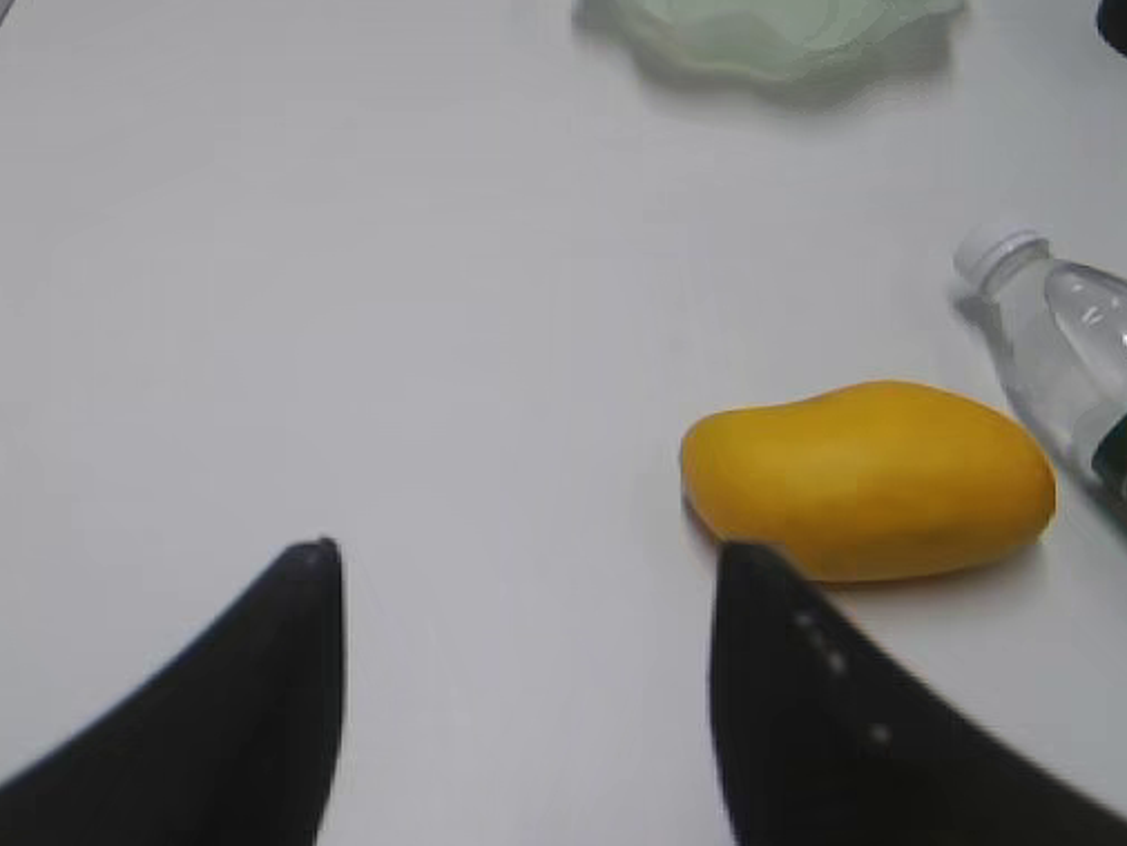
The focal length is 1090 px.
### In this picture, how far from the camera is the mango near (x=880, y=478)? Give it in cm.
Approx. 34.4cm.

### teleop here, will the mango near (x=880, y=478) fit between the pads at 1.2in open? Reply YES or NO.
NO.

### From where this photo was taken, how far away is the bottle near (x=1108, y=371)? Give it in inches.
Approx. 14.6in.

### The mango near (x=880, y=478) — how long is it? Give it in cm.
Approx. 11.2cm.

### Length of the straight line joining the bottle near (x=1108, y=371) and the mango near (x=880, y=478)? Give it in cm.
Approx. 9.5cm.

